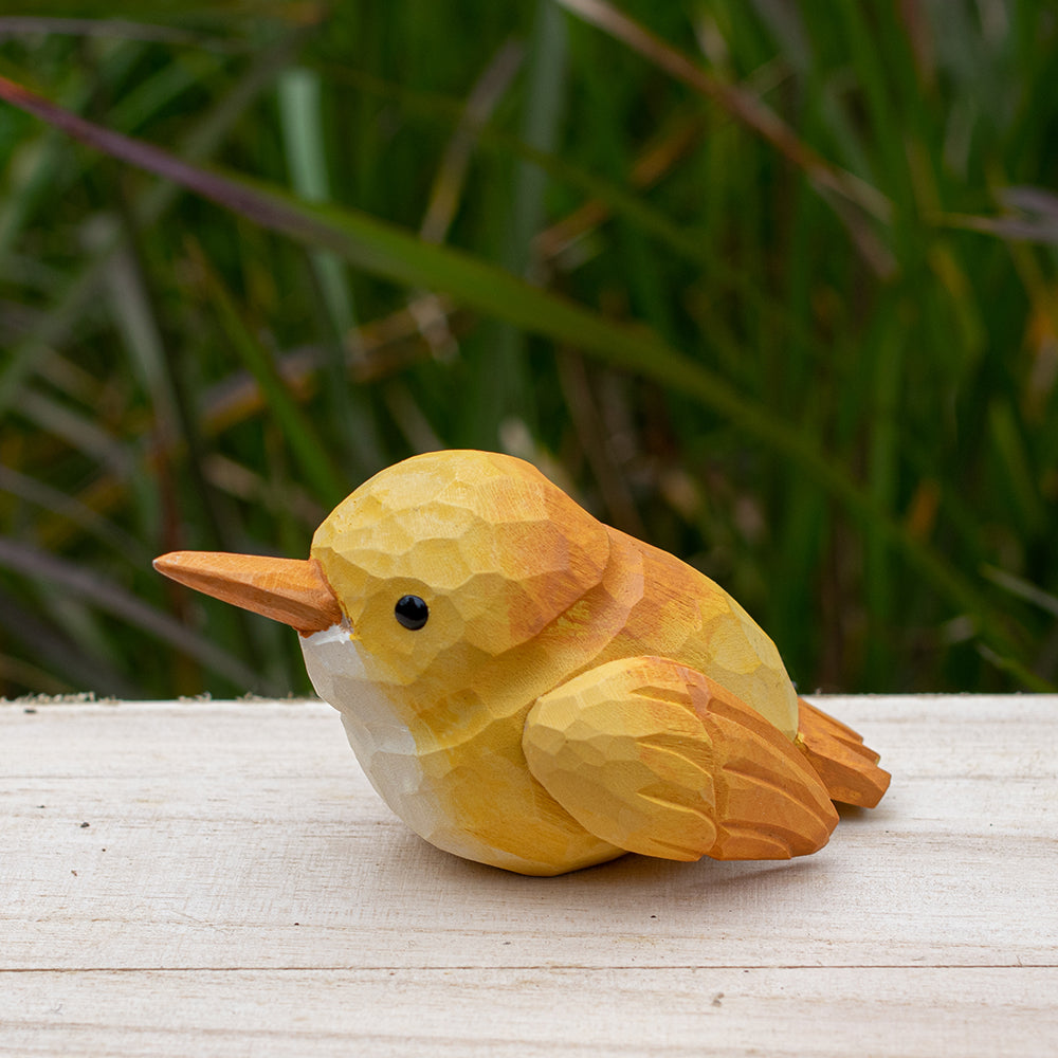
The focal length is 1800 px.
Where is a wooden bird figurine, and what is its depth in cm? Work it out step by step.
Location: (546, 678)
Endpoints: (165, 557), (869, 805)
Size in the image = √((869 − 165)² + (805 − 557)²) = 746 px
Physical size ≈ 10.2 cm
Distance = focal length × physical size / size in the image = 1800 × 10.2 / 746 = 24.6 cm
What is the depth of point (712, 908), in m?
0.252
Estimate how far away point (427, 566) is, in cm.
24.2
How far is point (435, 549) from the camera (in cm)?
24.3
